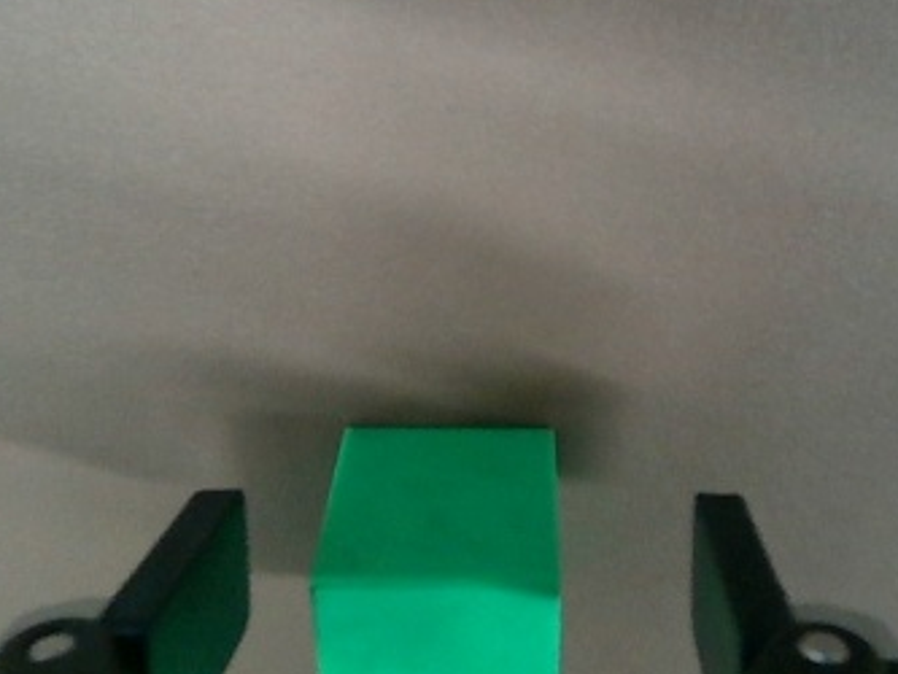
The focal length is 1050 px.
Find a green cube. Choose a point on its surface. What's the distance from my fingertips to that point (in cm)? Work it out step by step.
Where the fingertips would meet: at (468, 581), depth ≈ 16.4 cm
Green cube: at (440, 594), depth ≈ 13.5 cm
Forward = object depth - fingertip depth = 13.5 - 16.4 = -2.9 cm
Right of the fingertips ≈ -0.2 cm
Down from the fingertips ≈ -0.9 cm
Distance = √(forward² + right² + down²) = √((-2.9)² + (-0.2)² + (-0.9)²) = 3.0 cm
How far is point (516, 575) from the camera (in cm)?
13.8
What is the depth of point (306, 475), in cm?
17.5
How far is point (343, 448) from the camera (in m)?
0.164
